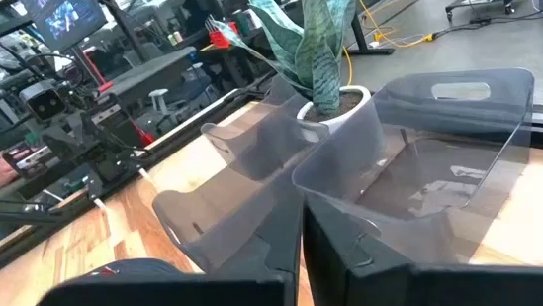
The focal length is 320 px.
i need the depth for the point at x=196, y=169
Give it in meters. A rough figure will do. About 0.61m from the camera.
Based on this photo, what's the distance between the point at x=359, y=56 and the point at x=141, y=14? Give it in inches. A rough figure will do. Straight line: 86in.
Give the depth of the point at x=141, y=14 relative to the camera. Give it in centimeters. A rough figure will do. It's 291cm away.
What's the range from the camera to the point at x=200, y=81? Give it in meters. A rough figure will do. Depth: 3.03m.
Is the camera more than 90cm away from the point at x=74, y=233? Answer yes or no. No.
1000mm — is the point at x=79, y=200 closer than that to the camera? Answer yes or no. Yes.
